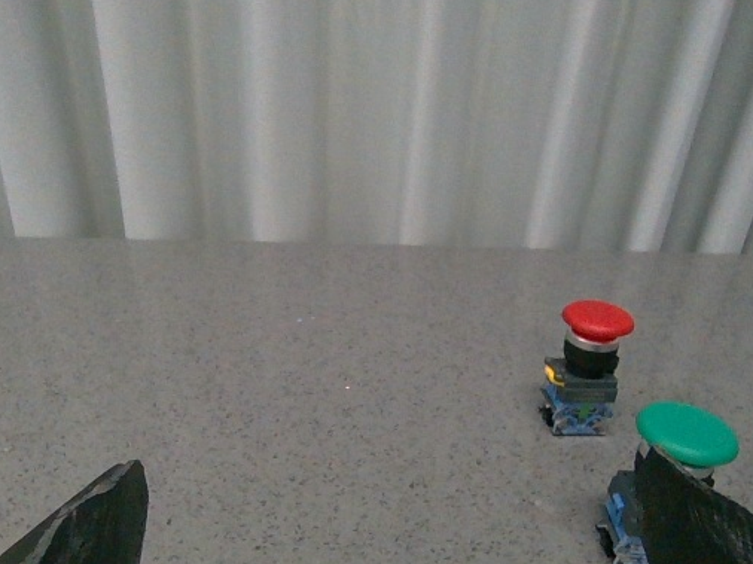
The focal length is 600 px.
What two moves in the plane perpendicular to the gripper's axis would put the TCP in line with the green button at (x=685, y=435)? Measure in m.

right 0.138, down 0.082

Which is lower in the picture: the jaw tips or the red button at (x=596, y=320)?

the jaw tips

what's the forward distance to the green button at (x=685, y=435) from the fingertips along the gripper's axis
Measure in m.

0.114

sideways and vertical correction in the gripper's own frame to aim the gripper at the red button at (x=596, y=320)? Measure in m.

right 0.140, down 0.080

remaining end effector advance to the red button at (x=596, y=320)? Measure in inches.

8.4

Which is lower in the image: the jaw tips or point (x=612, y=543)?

point (x=612, y=543)

